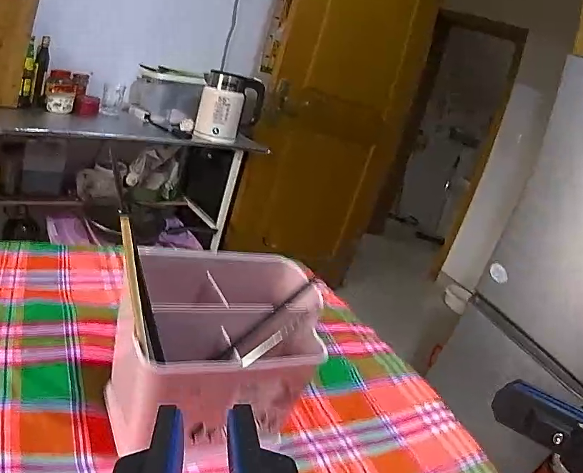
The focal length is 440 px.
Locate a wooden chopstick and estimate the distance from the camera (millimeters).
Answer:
[132,270], 252 millimeters

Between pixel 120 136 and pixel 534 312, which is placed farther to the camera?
pixel 120 136

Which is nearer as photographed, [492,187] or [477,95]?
[492,187]

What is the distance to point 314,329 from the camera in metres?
0.35

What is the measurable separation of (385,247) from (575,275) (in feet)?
8.13

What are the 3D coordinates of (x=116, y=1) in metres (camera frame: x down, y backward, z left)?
(-0.930, -1.411, 0.609)

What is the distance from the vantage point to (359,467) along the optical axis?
1.195 feet

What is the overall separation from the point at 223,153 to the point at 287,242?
0.56 meters

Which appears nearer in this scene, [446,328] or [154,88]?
[154,88]

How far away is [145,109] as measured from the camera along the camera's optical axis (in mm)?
1563

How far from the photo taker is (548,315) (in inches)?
40.60

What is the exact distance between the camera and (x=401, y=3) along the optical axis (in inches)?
69.42

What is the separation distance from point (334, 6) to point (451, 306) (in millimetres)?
2007

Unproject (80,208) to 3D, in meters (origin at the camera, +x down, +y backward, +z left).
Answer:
(-0.120, -1.473, 0.760)

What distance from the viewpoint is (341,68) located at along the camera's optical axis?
1733 mm

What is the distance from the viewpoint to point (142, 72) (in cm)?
144.9

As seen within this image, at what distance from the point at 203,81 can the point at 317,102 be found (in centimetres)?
48.2

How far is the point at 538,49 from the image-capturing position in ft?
8.18

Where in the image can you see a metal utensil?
(271, 344)

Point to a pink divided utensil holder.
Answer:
(214, 348)
